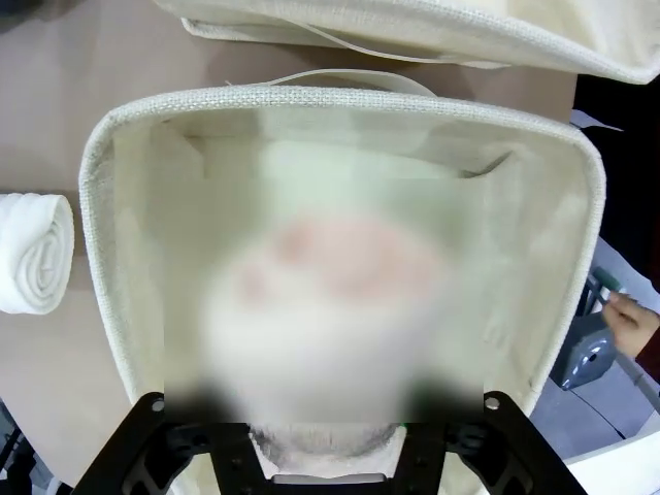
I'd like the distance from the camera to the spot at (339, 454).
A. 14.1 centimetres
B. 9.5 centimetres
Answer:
B.
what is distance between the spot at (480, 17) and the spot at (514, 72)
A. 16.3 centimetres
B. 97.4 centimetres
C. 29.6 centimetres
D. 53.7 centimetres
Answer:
A.
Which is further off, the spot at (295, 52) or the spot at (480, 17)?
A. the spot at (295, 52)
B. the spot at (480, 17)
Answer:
A.
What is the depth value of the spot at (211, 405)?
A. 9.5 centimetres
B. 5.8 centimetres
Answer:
A.
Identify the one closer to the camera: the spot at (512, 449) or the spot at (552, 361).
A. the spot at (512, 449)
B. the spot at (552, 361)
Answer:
A.
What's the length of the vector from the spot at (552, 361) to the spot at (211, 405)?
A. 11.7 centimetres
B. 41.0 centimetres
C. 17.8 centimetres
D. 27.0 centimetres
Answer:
C.
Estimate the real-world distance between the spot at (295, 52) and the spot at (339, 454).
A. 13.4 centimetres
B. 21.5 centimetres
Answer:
B.
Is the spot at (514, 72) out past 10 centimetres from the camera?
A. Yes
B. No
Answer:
A.
